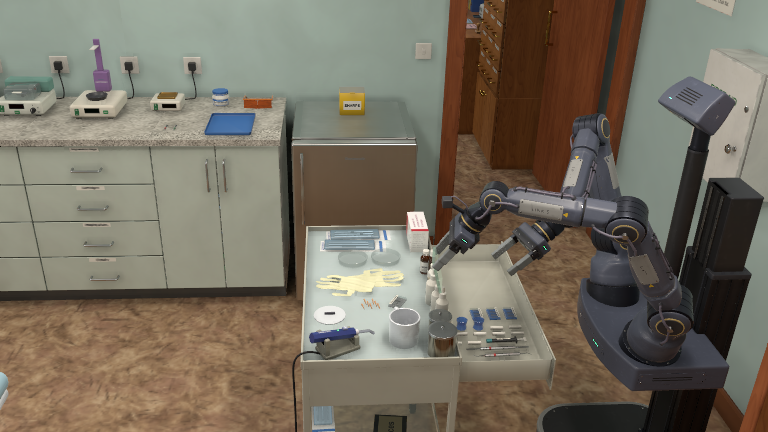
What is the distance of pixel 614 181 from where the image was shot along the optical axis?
2173mm

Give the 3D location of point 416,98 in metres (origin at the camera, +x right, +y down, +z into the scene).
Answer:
(0.166, -0.599, 3.724)

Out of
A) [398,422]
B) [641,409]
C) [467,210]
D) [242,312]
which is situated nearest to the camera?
[467,210]

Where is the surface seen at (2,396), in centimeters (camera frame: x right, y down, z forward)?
(-60.6, 28.7, 116.0)

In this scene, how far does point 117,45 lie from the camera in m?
3.494

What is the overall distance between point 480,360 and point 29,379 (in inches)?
78.56

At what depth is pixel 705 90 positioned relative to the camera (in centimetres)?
181.3

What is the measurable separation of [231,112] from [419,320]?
190.2 cm

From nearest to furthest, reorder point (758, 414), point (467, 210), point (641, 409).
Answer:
point (467, 210), point (758, 414), point (641, 409)

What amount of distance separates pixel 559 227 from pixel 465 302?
0.448m

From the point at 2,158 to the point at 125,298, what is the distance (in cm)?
86.5

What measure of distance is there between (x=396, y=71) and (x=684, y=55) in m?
1.335

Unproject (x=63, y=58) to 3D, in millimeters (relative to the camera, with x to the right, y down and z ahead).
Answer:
(-1534, -754, 3494)

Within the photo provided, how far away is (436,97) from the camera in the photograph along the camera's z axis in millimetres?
3730

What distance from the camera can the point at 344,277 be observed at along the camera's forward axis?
7.250ft

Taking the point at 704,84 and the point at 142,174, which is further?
the point at 142,174

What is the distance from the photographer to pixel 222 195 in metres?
3.258

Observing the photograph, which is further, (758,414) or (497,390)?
(497,390)

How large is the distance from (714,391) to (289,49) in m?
2.406

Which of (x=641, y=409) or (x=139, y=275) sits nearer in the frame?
(x=641, y=409)

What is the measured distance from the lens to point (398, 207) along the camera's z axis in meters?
3.314

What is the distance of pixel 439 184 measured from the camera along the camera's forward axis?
393.9 centimetres

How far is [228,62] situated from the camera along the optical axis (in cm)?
357.0
